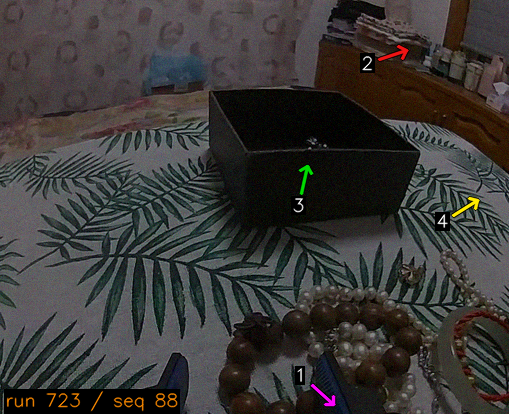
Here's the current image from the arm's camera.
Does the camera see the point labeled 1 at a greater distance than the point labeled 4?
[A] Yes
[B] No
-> B
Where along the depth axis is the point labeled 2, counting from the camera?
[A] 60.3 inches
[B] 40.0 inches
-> A
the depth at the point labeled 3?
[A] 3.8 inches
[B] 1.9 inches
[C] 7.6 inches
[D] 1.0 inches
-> C
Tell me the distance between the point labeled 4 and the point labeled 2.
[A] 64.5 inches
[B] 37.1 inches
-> A
